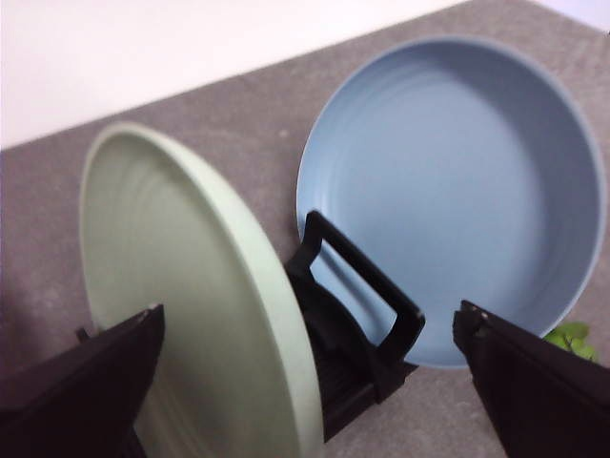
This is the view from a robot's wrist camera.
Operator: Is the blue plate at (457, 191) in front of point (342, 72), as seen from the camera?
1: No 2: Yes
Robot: 2
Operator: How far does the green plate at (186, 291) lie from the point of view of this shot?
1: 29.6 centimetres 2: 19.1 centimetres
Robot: 2
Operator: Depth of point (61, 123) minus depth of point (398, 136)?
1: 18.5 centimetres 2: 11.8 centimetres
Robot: 1
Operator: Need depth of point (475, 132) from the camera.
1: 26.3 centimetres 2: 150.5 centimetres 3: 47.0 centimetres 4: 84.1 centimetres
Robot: 1
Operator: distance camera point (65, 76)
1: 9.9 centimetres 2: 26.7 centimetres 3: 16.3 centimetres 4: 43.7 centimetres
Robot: 4
